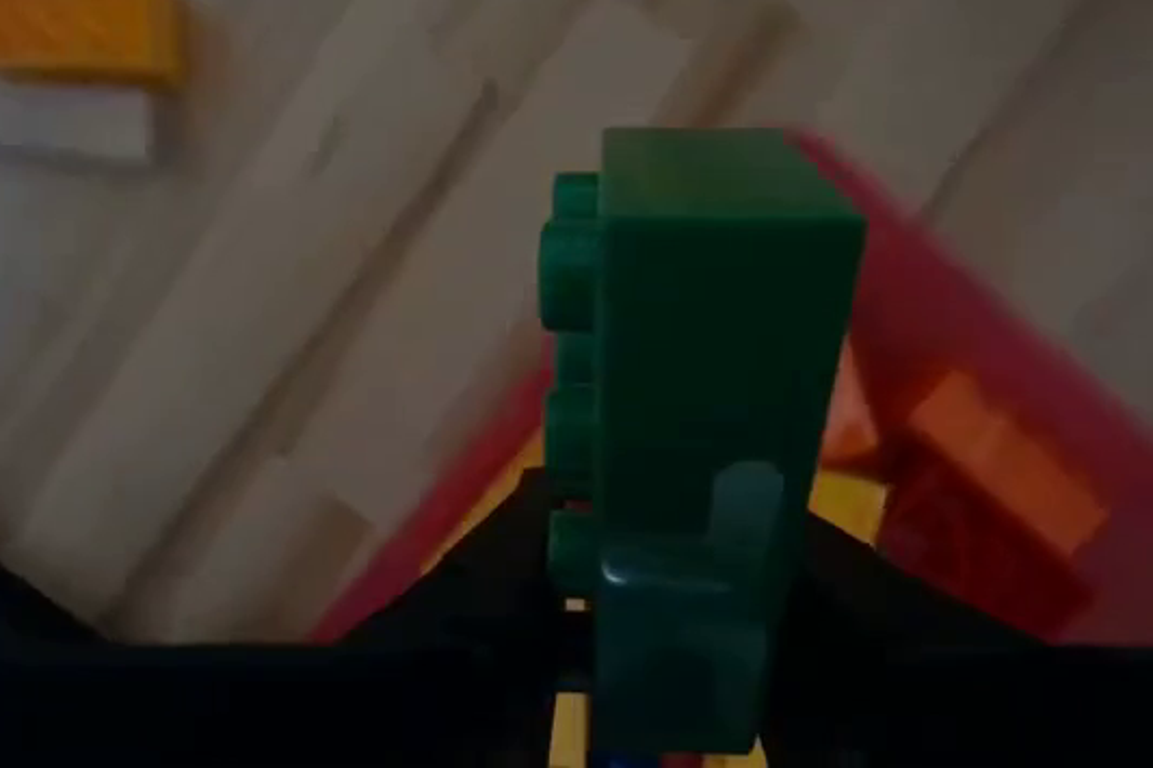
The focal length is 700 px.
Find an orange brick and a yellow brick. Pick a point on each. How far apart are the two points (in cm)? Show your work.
Orange brick: at (1000, 457), depth ≈ 20.3 cm
Yellow brick: at (44, 33), depth ≈ 23.2 cm
Gap in the image plane ≈ 33.3 cm
Depth gap = 23.2 − 20.3 = 2.9 cm
Straight-line distance = √(gap in the image plane² + depth gap²) = √(33.3² + 2.9²) = 33.4 cm
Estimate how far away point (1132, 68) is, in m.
0.229
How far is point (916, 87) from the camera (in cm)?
23.4
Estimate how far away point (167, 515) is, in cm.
26.4
